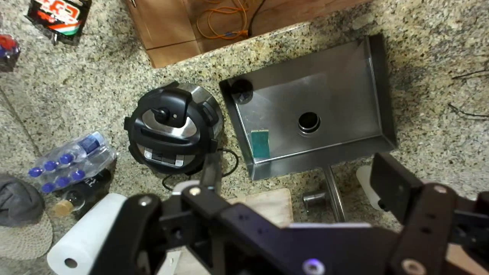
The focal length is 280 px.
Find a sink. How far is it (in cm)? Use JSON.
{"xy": [343, 95], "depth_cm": 105.3}
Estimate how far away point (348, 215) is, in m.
0.99
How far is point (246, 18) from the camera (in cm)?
161.0
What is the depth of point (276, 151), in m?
1.16
